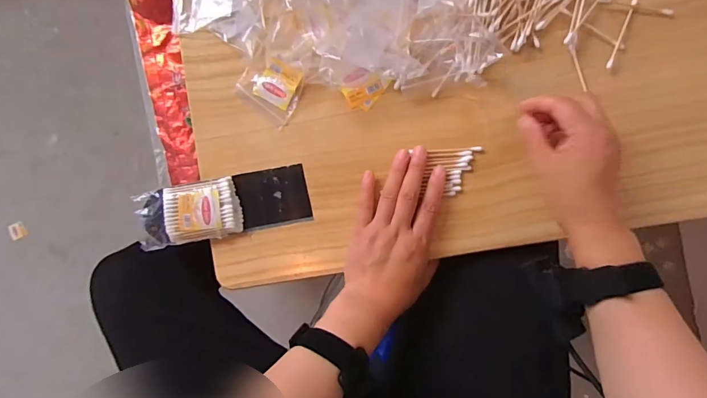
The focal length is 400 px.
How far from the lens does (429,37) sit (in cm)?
39.6

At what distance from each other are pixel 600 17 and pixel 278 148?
344mm

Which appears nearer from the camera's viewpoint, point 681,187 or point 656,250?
point 681,187

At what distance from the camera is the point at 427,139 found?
1.341 feet

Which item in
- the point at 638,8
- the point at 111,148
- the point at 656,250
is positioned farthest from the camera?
the point at 111,148

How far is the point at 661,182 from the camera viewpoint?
385mm

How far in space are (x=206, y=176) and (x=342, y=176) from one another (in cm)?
14.7

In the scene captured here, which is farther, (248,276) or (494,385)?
(248,276)

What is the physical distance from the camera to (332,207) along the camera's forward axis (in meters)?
0.416

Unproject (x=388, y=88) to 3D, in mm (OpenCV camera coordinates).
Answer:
(36, -111, 405)

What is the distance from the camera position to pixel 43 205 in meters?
1.049

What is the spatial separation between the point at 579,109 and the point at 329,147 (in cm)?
22.8

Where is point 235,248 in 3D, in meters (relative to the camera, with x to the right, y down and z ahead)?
(-0.125, 0.052, 0.427)

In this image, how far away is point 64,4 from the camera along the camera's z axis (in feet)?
3.464

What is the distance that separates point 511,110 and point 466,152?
0.195 feet

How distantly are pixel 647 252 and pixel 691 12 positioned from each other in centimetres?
64.2

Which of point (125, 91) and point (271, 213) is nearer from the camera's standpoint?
point (271, 213)

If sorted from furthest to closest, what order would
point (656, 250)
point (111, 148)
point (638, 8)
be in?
point (111, 148), point (656, 250), point (638, 8)

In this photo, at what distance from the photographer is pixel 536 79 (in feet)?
1.290

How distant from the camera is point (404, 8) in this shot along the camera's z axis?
383 millimetres

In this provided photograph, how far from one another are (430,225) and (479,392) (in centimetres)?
16.7

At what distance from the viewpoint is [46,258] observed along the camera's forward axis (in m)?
1.070

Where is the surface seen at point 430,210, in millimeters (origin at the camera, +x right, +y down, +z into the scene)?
(74, 11, 386)
